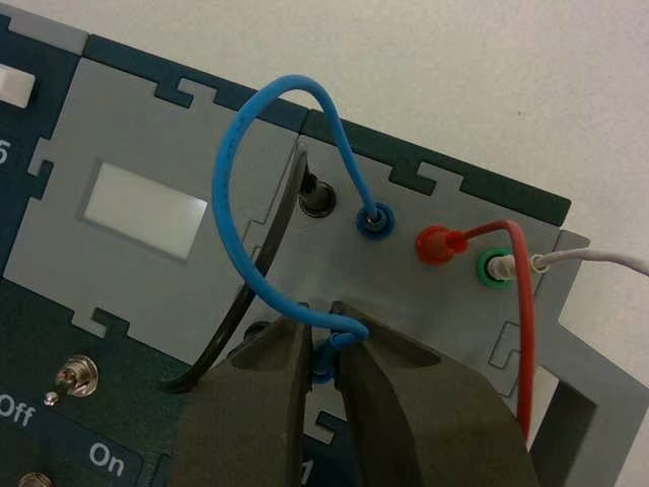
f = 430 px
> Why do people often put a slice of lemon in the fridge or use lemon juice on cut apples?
Lemon juice slows the browning of cut apples, and lemon can help freshen the smell of a fridge.
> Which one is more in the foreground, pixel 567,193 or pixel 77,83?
pixel 77,83
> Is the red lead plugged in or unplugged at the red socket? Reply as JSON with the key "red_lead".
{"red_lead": "plugged in"}
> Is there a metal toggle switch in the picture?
Yes, at the lower left.
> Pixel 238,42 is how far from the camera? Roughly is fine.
around 26 cm
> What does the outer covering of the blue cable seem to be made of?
It seems to be made of flexible plastic or rubber.
